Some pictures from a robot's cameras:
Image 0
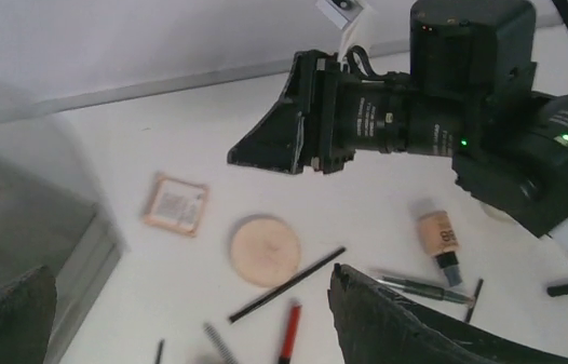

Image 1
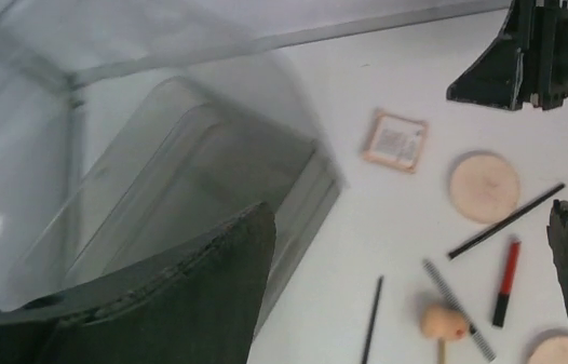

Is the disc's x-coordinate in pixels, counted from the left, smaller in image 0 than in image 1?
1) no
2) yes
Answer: 2) yes
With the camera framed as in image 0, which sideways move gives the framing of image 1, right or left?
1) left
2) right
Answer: 1) left
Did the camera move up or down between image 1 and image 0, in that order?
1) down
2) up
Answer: 2) up
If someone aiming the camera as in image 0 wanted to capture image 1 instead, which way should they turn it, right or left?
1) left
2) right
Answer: 1) left
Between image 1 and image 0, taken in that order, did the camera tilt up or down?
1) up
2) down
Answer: 1) up
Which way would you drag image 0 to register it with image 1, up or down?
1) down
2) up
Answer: 2) up
